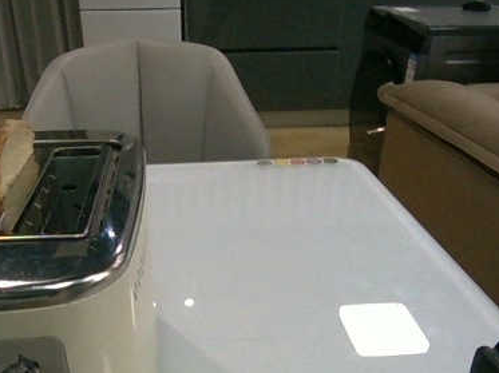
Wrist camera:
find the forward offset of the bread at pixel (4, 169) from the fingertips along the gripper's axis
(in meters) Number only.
0.243

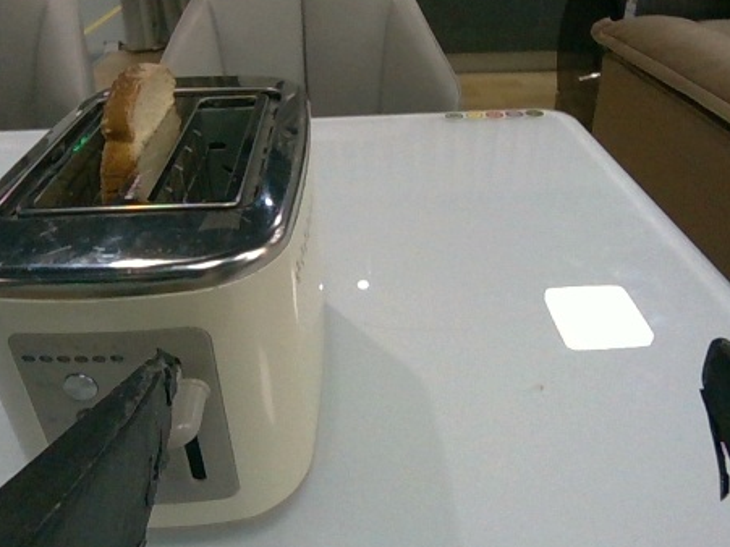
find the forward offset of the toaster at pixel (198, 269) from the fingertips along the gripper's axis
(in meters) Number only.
0.130

